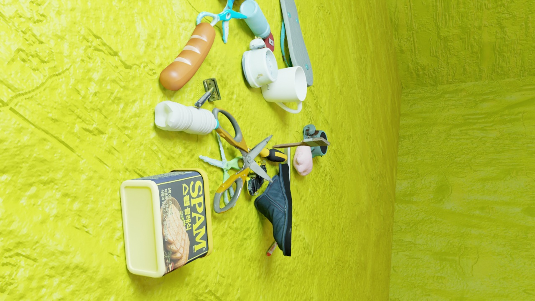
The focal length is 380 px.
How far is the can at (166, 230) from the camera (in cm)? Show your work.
Edges: (160, 174), (160, 277)
Real span parallel to the image plane ≈ 14.6 cm
Span in the image = 277 − 174 = 103 px
Distance from the camera = focal length × real span / span in the image = 380 × 14.6 / 103 = 53.9 cm
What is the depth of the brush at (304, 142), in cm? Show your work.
Edges: (273, 146), (329, 143)
Real span parallel to the image plane ≈ 13.4 cm
Span in the image = √((329 − 273)² + (146 − 143)²) = 56 px
Distance from the camera = focal length × real span / span in the image = 380 × 13.4 / 56 = 90.9 cm
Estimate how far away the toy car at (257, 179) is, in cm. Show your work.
Edges: (265, 165), (247, 190)
Real span parallel to the image plane ≈ 6.7 cm
Span in the image = √((265 − 247)² + (190 − 165)²) = 31 px
Distance from the camera = focal length × real span / span in the image = 380 × 6.7 / 31 = 82.1 cm
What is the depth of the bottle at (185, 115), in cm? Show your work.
Edges: (154, 114), (216, 122)
Real span parallel to the image plane ≈ 10.2 cm
Span in the image = √((216 − 154)² + (122 − 114)²) = 63 px
Distance from the camera = focal length × real span / span in the image = 380 × 10.2 / 63 = 61.5 cm
